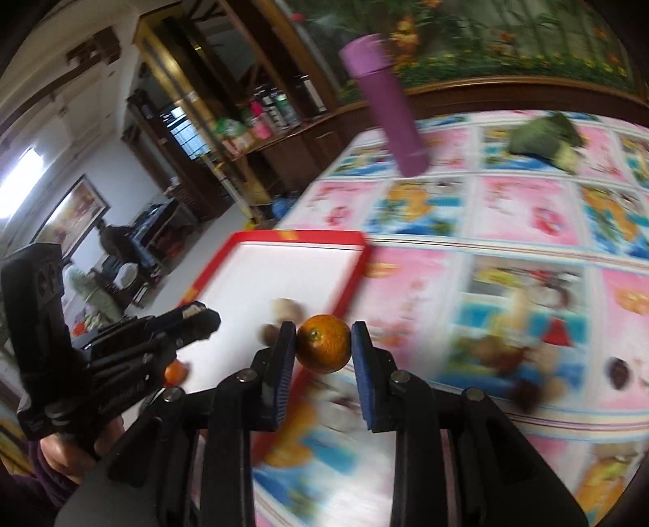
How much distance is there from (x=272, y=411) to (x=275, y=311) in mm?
180

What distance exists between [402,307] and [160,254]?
160.99 inches

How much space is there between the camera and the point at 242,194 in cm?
222.0

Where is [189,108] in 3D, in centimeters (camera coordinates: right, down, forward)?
(-114.7, -138.8, 162.0)

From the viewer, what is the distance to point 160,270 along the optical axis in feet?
10.286

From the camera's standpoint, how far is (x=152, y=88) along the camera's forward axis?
2.445 metres

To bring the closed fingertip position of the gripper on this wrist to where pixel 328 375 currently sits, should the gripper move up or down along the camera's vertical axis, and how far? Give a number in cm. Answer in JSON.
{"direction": "down", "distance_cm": 5.6}

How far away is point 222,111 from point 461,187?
6.747ft

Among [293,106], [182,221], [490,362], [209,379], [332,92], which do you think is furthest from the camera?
[182,221]

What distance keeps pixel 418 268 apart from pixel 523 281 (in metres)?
0.104

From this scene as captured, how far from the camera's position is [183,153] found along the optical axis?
2.945 metres

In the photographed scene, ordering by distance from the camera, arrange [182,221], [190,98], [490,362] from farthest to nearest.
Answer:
[182,221] → [190,98] → [490,362]

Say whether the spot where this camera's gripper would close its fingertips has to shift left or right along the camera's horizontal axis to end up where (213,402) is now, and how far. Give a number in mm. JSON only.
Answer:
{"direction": "left", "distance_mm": 34}

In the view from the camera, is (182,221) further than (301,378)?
Yes

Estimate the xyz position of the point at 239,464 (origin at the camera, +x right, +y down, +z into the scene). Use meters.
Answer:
(-0.019, 0.046, 0.043)

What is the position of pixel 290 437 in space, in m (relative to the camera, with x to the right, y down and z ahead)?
(-0.026, 0.141, 0.172)

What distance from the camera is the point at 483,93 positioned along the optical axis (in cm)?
69.0

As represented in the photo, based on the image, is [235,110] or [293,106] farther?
[235,110]

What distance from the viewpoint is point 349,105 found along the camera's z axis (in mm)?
1142

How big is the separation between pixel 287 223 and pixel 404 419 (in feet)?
1.238

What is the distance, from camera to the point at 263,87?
1387 millimetres

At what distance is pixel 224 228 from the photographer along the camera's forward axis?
117.83 inches

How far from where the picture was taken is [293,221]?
1.324ft

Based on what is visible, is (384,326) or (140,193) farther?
(140,193)

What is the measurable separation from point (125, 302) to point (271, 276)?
3917mm

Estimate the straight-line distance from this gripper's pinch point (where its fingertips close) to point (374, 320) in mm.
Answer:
100

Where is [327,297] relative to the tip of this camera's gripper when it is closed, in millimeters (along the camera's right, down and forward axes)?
(5, -5, 125)
